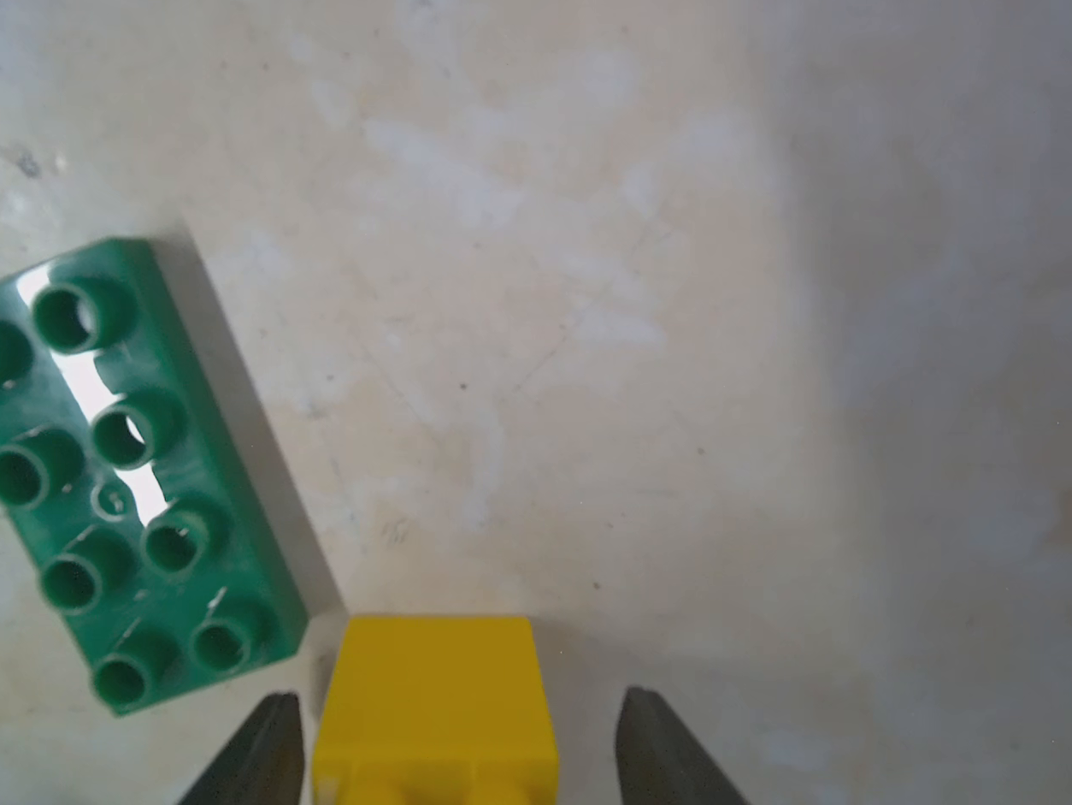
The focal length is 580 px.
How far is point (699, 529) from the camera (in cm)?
9.7
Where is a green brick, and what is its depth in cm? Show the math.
Location: (57, 358)
Edges: (21, 273), (198, 687)
Size in pixels = √((198 - 21)² + (687 - 273)²) = 450 px
Physical size ≈ 6.3 cm
Depth = focal length × physical size / size in pixels = 580 × 6.3 / 450 = 8.1 cm
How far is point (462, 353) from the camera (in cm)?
9.0
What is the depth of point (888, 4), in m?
0.081
